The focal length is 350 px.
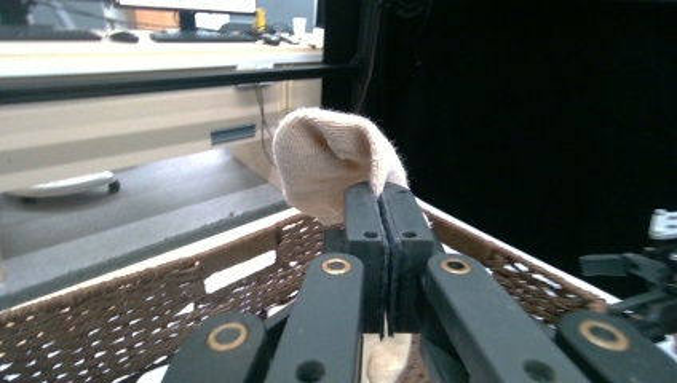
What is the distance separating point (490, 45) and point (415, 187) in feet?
2.28

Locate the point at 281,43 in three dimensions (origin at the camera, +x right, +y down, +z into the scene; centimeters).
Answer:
(-25.9, -68.9, 161.5)

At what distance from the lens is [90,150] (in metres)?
1.25

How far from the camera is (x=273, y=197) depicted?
1.83 meters

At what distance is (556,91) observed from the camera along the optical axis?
3.670ft

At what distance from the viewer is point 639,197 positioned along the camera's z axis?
40.09 inches

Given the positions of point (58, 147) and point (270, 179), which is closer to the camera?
point (58, 147)

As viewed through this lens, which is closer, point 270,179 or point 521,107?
point 521,107

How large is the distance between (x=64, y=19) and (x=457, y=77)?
5.448 ft

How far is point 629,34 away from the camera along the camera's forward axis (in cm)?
94.8

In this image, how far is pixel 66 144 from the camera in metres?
1.20

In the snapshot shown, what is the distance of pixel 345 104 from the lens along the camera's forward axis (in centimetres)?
161.2

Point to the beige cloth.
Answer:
(331,165)

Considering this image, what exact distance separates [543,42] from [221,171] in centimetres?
169.2

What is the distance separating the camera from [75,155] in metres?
1.23

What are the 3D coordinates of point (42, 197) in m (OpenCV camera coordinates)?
(-1.424, 0.030, 1.655)

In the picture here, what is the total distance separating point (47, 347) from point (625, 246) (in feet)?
4.57

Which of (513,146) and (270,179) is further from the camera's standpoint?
(270,179)
